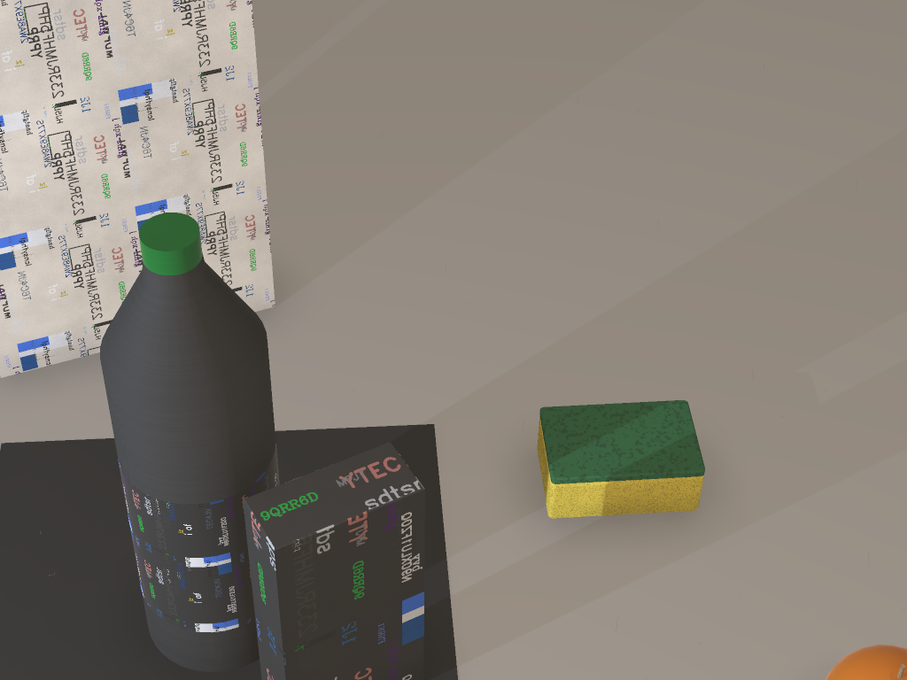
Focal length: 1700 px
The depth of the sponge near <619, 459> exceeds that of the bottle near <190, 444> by 0.22m.
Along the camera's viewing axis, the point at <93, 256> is 1.16m out.
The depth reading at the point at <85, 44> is 1.05m.
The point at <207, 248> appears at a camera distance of 1.20m.
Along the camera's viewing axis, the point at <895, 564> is 1.10m out.
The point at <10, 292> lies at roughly 1.16m from the camera.
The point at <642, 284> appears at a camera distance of 1.29m.
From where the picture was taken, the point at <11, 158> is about 1.08m away.
